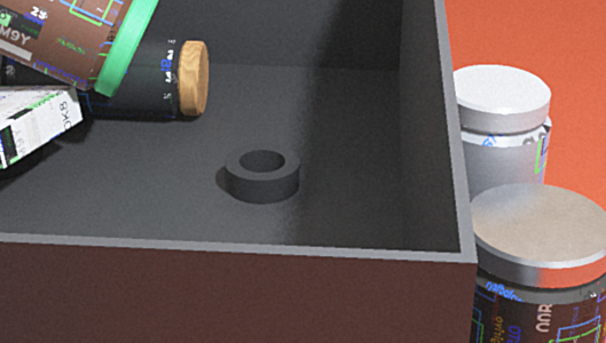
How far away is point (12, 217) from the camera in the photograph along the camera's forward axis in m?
0.71

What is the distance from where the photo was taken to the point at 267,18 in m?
0.90

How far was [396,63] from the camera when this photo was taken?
91.1 cm

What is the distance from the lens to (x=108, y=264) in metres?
0.30

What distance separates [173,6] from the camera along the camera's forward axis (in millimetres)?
900

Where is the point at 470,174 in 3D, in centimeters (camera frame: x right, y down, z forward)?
(8.8, 0.2, 56.3)

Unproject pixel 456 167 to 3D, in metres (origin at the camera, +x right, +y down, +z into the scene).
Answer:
(0.048, -0.001, 0.337)

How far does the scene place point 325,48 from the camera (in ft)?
2.98

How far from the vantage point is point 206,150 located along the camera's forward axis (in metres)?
0.79

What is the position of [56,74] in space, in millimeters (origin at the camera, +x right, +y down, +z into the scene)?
(-167, -66, 731)

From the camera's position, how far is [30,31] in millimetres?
704

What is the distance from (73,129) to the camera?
81.6cm
